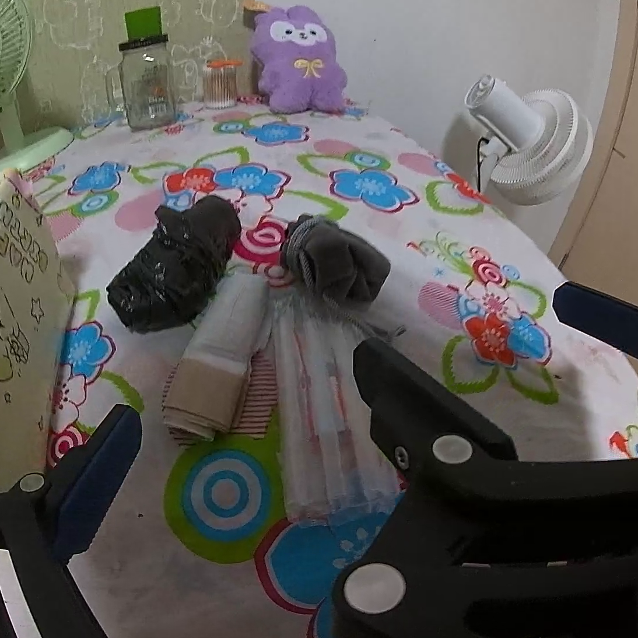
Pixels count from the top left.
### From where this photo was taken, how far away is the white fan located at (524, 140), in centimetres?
52.8 centimetres

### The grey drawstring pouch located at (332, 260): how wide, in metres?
0.039 metres

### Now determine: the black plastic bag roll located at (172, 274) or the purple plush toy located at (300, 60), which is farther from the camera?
The purple plush toy

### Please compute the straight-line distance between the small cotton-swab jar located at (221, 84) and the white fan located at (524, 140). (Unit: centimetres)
58.0 centimetres

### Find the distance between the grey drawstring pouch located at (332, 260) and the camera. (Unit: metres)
0.173 metres

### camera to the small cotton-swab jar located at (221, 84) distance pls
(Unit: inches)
19.0 inches

